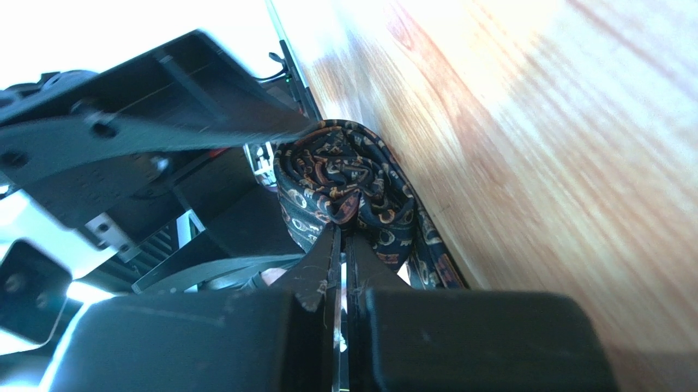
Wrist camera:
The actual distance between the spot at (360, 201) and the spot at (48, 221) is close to 16.1 centimeters.
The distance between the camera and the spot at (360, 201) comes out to 13.4 centimeters.
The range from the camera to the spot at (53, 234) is 18.1 centimeters.
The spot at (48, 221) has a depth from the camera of 17.5 centimeters.
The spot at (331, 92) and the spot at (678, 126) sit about 24.4 centimeters from each other.
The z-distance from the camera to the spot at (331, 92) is 26.3 centimeters.
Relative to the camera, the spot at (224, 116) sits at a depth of 14.3 centimeters.
